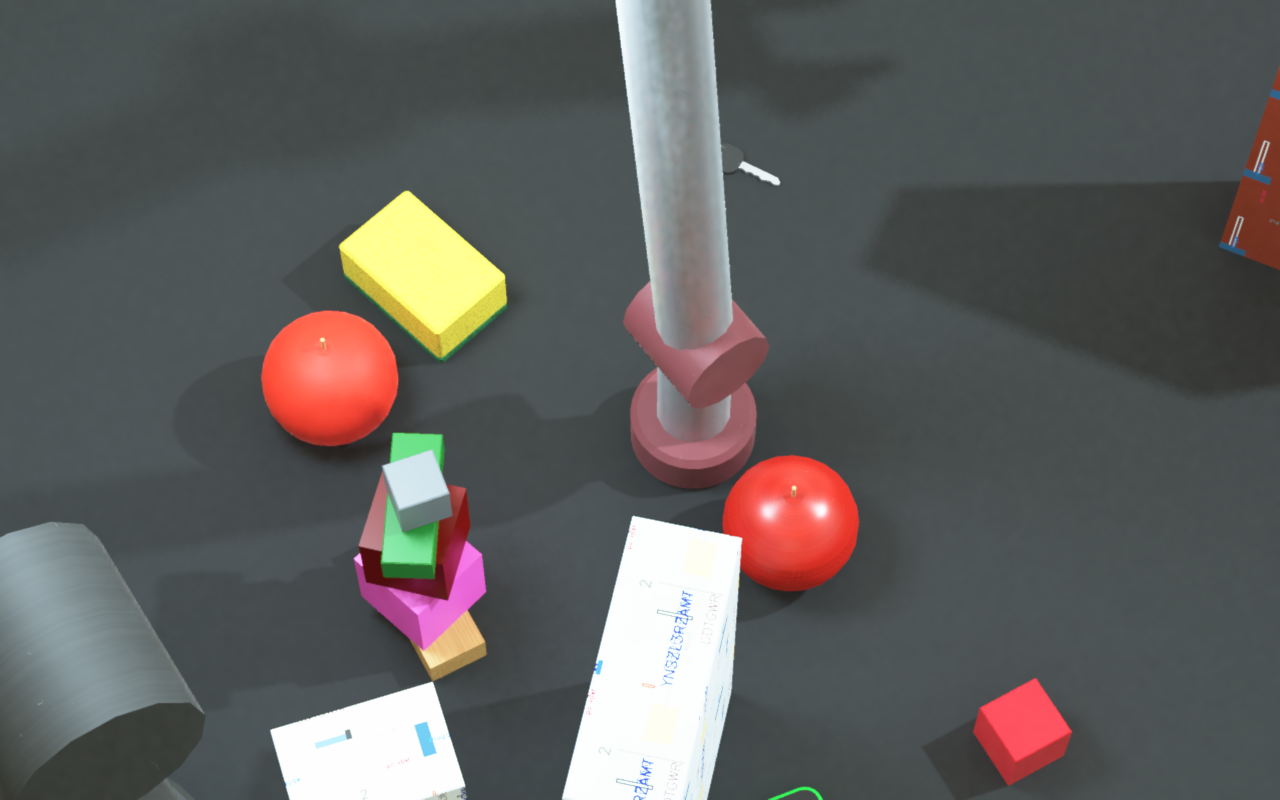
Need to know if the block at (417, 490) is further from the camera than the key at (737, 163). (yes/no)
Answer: no
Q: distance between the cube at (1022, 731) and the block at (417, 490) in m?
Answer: 0.38 metres
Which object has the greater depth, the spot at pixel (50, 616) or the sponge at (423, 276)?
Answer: the sponge at (423, 276)
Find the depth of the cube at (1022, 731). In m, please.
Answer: 1.69 metres
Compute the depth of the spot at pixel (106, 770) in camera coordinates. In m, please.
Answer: 1.41 metres
